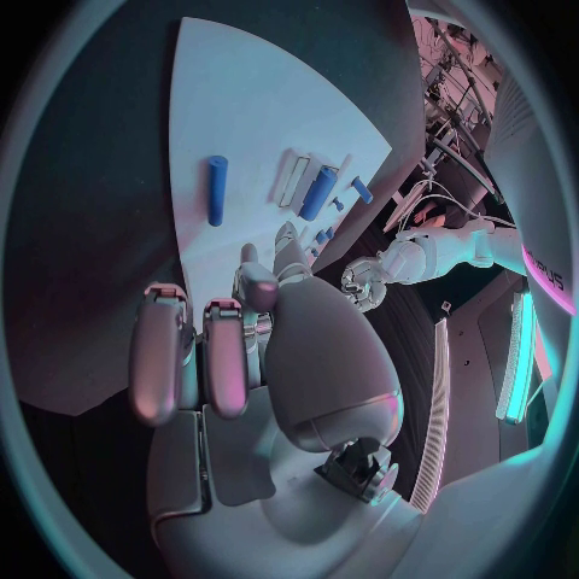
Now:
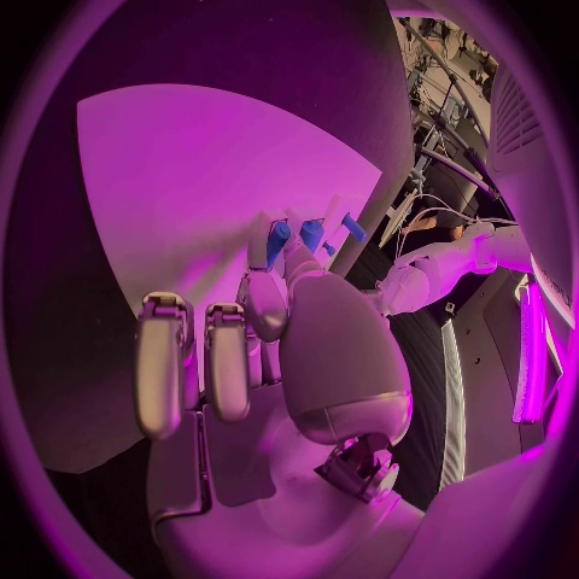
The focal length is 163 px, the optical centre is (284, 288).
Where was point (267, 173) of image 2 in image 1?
[299, 117]
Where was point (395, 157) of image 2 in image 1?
[405, 138]
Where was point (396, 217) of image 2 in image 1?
[403, 205]
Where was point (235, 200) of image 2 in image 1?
[273, 132]
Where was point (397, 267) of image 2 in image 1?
[398, 240]
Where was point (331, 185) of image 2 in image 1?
[346, 144]
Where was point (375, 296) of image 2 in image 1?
[375, 263]
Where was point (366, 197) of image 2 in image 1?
[375, 167]
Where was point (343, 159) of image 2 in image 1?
[358, 125]
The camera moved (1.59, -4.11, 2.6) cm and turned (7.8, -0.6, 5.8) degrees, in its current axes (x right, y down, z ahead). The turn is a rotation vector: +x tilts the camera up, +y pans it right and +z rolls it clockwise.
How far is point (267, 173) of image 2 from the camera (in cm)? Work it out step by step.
In image 1: (299, 117)
Lens distortion: too large to triangulate
Estimated depth ≈ 10.7 cm
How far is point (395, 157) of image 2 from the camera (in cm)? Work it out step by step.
In image 1: (405, 138)
Lens distortion: too large to triangulate
Estimated depth ≈ 27.0 cm
